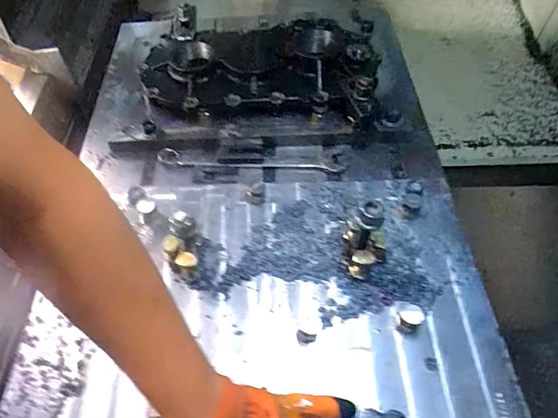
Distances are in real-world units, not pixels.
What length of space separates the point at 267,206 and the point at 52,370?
0.351m

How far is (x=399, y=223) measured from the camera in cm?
58.5

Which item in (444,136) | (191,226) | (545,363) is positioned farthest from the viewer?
(444,136)

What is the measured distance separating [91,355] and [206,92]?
17.82 inches

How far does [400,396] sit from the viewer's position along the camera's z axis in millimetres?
461

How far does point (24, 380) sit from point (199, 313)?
0.757 feet

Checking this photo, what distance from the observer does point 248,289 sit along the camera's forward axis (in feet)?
1.729

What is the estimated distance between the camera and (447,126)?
138.0cm

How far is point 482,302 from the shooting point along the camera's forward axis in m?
0.528

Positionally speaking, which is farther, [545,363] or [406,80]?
[545,363]

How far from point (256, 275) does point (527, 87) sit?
1299mm

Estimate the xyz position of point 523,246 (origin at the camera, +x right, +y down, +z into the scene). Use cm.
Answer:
(57.0, 8.8, 106.3)

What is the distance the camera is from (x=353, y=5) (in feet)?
5.667

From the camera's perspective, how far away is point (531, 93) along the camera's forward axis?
1.425 meters

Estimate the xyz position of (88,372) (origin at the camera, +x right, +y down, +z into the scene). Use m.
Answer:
(-0.224, 0.193, 0.469)

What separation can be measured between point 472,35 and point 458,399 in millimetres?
1510

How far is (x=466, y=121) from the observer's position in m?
1.393

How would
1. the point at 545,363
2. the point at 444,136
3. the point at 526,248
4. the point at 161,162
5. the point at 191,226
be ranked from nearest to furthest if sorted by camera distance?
the point at 191,226
the point at 161,162
the point at 545,363
the point at 526,248
the point at 444,136

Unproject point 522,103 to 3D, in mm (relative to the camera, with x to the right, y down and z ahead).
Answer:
(763, -337, 1418)

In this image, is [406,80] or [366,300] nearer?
[366,300]

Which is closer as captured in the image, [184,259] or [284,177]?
[184,259]

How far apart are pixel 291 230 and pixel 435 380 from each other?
238 mm

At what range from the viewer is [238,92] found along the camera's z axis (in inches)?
27.25
